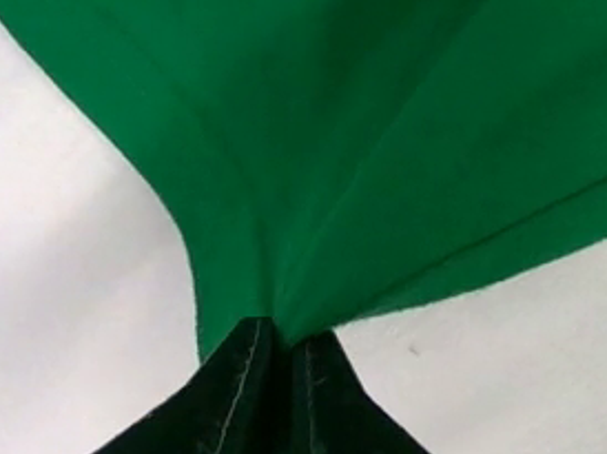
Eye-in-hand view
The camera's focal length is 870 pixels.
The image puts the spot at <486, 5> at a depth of 18.4 cm.
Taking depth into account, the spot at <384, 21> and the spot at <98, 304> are 10.4 cm apart.
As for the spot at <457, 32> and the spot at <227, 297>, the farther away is the spot at <227, 297>.
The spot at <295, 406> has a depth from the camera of 10.4 cm.
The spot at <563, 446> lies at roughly 23.3 cm from the camera.
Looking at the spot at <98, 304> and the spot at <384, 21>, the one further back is the spot at <98, 304>.
